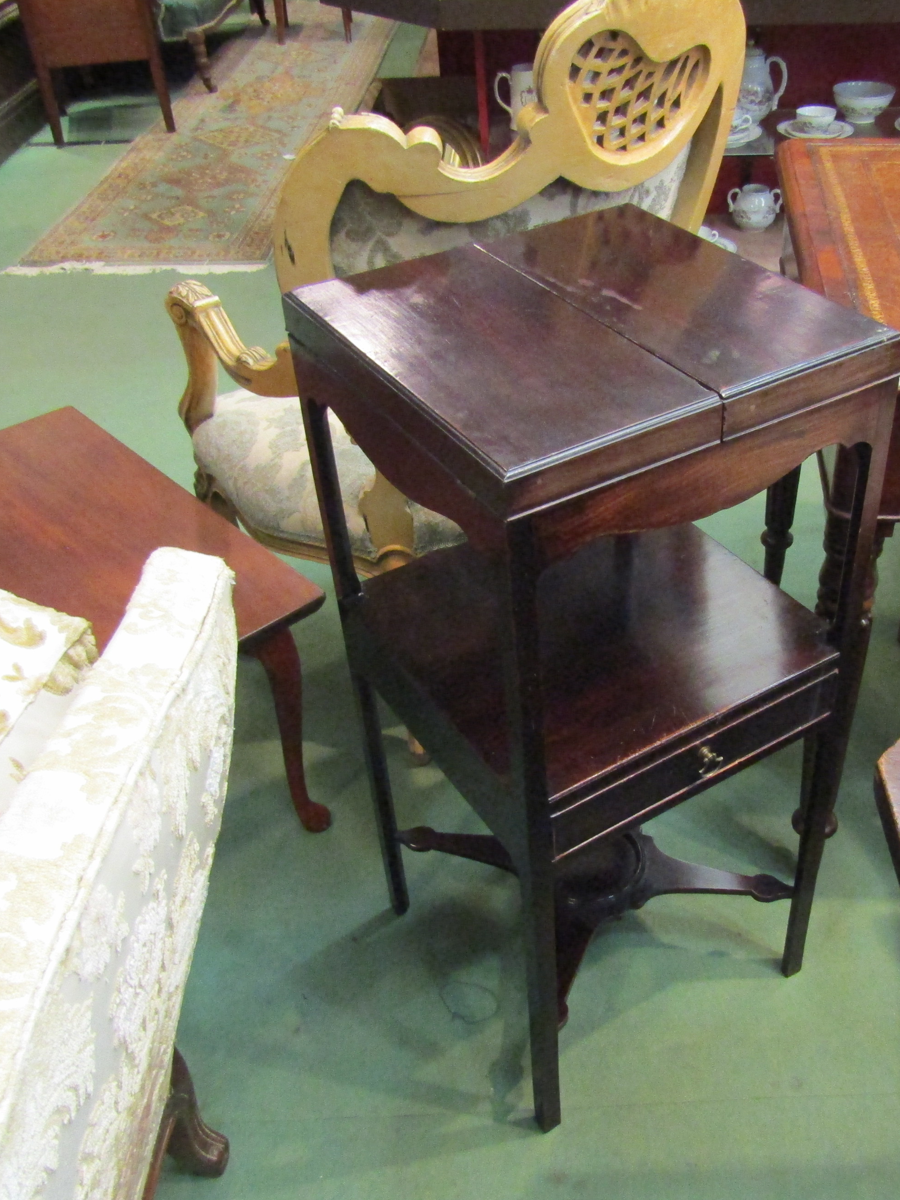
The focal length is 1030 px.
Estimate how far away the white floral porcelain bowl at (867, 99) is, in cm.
281.1
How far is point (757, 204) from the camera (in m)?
2.844
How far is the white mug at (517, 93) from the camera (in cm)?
262.3
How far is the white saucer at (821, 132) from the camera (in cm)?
273.6
